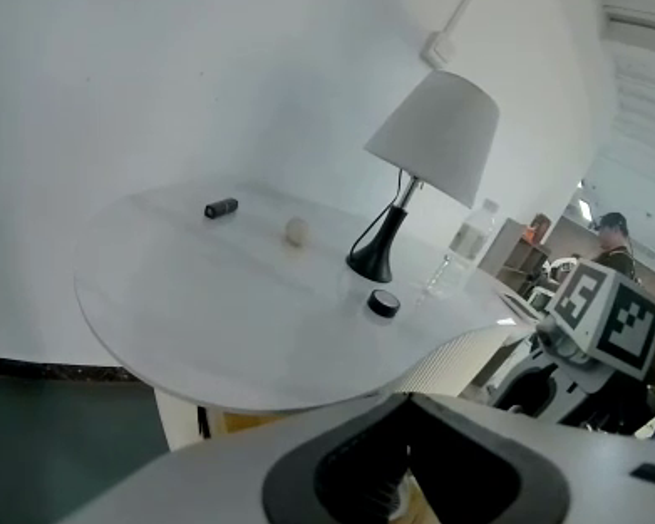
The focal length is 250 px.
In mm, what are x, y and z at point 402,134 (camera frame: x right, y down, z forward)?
(99, -187, 334)

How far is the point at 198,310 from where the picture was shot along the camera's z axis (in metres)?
0.275

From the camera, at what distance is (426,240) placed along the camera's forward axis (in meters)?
1.035

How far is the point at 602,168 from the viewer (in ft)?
6.120

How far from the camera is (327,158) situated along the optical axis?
0.725m

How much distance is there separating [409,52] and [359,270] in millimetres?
672

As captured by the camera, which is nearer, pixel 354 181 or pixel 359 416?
pixel 359 416

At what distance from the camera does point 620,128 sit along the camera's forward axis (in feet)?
3.993

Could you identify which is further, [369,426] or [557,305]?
[557,305]

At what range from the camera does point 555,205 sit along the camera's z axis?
1340 mm

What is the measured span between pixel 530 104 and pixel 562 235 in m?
4.273

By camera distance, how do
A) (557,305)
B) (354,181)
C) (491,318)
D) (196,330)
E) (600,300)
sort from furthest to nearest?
(354,181)
(491,318)
(196,330)
(557,305)
(600,300)

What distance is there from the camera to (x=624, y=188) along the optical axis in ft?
5.695

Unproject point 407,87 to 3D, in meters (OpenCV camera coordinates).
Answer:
(0.214, -0.546, 0.671)

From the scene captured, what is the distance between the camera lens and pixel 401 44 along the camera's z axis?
1.936 ft

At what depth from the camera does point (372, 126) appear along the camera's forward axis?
2.335ft

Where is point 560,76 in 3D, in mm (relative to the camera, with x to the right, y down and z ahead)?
(1093, -1018, 764)

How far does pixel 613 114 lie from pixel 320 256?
8.586 feet

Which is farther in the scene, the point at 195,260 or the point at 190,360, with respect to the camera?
the point at 195,260

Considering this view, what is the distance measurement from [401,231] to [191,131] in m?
0.759

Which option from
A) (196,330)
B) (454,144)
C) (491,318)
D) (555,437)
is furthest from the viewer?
(491,318)

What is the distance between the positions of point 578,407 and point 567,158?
1.877 metres

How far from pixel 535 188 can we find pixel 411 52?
116.5 centimetres
